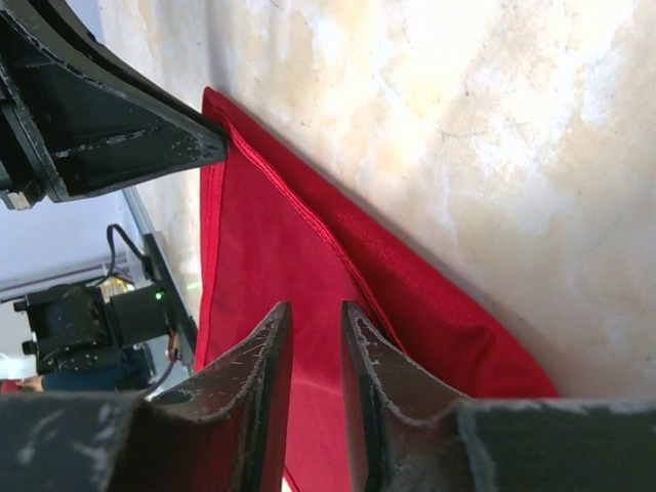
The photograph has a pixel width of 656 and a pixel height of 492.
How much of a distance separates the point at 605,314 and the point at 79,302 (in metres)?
0.493

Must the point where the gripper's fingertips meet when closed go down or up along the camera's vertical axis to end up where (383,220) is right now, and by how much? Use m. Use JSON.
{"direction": "up", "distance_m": 0.030}

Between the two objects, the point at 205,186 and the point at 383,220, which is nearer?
the point at 383,220

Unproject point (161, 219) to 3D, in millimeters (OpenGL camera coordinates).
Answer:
(-183, 29, -488)

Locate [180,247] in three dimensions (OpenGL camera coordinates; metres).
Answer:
(-0.146, -0.002, -0.440)

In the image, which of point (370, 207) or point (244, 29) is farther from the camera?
point (244, 29)

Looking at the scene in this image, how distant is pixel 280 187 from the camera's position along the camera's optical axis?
185 millimetres

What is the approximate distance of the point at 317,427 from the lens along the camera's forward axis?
8.68 inches

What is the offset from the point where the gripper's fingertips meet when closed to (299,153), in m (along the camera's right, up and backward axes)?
(-0.008, 0.060, -0.036)

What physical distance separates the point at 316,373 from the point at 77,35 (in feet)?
0.627

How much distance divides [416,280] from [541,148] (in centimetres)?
5.1

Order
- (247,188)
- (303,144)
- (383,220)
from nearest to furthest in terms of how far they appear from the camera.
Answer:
(383,220) → (303,144) → (247,188)

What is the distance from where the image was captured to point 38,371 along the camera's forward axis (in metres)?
0.432

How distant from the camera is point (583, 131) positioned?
0.085 meters

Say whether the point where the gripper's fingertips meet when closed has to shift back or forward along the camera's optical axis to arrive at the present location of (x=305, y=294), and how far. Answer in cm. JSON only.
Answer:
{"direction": "forward", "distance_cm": 4.9}

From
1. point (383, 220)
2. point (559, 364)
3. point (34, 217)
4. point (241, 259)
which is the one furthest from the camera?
point (34, 217)

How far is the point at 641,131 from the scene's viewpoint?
77mm

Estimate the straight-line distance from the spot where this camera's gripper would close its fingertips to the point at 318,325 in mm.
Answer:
46

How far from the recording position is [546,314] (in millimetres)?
103

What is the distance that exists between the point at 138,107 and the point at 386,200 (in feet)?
0.442

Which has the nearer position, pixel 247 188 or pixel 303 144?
pixel 303 144

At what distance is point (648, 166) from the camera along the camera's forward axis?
0.254ft

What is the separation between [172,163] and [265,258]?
68 mm

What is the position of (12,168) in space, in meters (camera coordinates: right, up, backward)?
(-0.142, 0.035, -0.197)

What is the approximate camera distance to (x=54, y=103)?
7.72 inches

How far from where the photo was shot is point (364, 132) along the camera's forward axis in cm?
14.4

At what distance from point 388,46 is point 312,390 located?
0.503ft
